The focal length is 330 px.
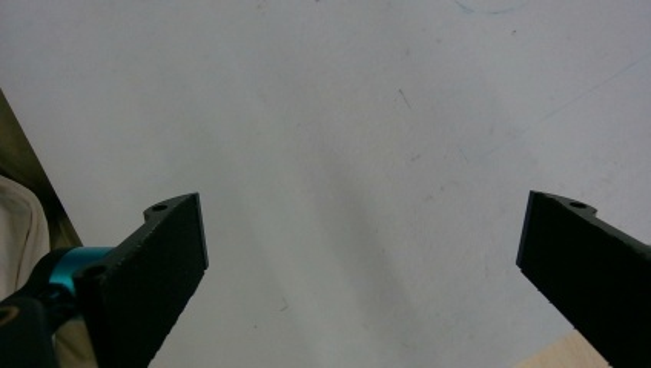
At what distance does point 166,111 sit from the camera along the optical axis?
0.743 feet

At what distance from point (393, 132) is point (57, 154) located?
0.753 feet

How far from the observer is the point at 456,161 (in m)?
0.215

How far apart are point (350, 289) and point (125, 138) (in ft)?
0.598

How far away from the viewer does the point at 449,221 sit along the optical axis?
0.700ft

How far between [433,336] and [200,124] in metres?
0.205

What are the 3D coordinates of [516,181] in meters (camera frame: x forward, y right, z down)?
(0.213, 0.123, -0.001)

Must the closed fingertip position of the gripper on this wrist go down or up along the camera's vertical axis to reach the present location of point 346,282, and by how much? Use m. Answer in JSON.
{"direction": "down", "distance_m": 0.057}

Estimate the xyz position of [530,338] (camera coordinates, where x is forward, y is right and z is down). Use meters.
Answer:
(0.207, 0.128, 0.097)

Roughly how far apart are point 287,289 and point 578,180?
0.651 feet

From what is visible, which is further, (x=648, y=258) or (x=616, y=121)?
(x=616, y=121)

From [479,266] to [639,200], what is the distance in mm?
108

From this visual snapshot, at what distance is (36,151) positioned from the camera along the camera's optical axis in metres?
0.229

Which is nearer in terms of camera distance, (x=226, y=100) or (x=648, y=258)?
(x=648, y=258)

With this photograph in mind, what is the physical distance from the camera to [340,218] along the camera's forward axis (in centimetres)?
21.7

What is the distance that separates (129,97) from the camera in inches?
9.00

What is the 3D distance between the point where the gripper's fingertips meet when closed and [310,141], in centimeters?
11.5

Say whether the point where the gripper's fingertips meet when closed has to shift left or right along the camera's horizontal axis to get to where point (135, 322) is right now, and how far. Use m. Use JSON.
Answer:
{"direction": "left", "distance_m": 0.045}

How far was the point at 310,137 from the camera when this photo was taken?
22.1cm

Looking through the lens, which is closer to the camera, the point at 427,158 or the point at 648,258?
the point at 648,258

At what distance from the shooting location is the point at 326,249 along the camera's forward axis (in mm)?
216

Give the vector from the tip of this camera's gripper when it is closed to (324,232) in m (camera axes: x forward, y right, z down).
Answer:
(0.104, -0.009, 0.025)

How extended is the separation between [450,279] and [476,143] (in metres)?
0.089

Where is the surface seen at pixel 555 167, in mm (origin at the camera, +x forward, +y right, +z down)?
(212, 147, -10)

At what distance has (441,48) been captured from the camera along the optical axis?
221mm
